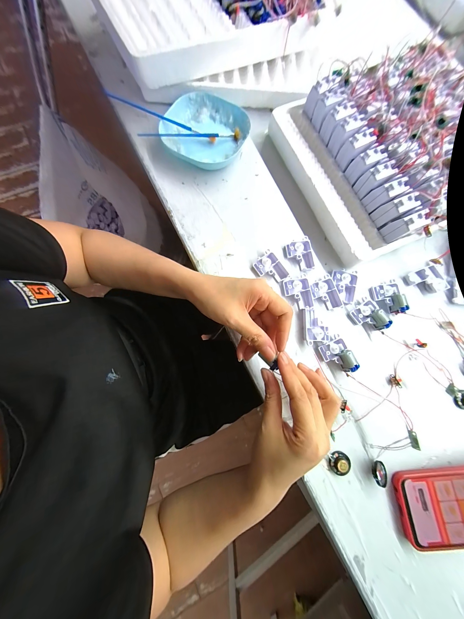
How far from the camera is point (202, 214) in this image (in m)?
0.31

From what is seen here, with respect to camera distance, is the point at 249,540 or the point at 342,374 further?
the point at 249,540

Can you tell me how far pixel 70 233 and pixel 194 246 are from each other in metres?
0.17

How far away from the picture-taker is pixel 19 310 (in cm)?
17.2

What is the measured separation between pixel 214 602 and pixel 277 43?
1654mm

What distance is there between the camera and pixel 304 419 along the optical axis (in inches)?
6.98

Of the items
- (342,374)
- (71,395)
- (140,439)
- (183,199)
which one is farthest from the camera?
(183,199)

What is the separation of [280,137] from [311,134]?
52mm

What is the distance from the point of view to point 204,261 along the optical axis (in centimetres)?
29.1

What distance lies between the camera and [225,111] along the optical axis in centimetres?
33.9

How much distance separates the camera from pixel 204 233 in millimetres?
301

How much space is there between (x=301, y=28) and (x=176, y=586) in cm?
82.5

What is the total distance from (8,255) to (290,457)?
1.060 feet

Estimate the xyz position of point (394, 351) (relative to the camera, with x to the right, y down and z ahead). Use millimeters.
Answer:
(235, 60, 283)

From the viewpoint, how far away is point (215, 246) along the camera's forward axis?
29.7 cm

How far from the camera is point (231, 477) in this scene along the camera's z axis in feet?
0.84

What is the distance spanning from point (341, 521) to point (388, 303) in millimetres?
289

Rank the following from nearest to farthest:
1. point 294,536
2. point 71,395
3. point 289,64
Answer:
point 71,395 → point 289,64 → point 294,536

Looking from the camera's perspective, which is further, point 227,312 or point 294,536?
point 294,536

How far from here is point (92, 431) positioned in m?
0.19

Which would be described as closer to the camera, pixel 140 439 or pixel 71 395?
pixel 71 395

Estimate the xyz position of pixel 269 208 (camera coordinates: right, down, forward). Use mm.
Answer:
(61, -166, 321)

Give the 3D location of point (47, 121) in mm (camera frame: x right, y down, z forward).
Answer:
(-474, -482, 502)
